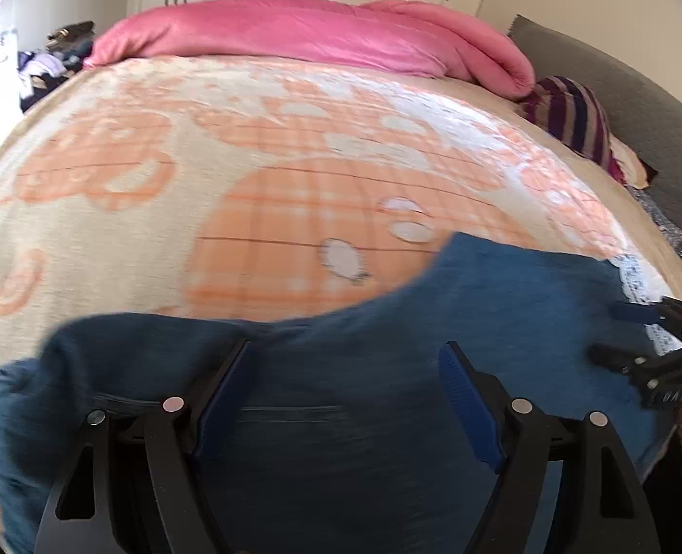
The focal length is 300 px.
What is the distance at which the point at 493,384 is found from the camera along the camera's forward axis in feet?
0.255

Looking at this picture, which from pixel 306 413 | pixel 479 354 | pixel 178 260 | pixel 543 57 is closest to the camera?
pixel 306 413

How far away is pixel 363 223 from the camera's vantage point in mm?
202

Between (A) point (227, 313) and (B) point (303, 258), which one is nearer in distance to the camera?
(A) point (227, 313)

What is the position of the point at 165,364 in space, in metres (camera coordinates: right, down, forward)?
(-0.062, 0.031, 0.088)

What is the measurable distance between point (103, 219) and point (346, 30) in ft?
2.528

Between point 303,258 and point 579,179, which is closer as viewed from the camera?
point 303,258

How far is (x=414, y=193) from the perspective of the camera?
0.800ft

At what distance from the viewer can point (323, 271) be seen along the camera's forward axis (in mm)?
168

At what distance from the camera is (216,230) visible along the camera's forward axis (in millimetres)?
174

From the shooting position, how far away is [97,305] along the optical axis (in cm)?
12.2

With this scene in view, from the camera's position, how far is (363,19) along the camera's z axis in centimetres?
58.9

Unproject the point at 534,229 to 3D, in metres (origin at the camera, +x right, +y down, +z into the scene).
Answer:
(0.200, -0.048, 0.255)

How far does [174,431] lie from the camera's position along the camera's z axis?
5.5 centimetres

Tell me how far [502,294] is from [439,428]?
9.3 centimetres

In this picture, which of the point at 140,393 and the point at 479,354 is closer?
the point at 140,393

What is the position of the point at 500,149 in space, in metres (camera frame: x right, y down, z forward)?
(0.253, -0.202, 0.387)

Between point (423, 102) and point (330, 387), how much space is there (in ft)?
1.792

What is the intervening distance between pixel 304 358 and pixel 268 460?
4.2cm

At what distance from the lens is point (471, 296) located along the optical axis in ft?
0.492

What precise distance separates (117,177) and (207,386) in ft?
0.725

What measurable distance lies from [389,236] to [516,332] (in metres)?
0.104

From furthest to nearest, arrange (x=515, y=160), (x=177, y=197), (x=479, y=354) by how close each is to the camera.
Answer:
1. (x=515, y=160)
2. (x=177, y=197)
3. (x=479, y=354)
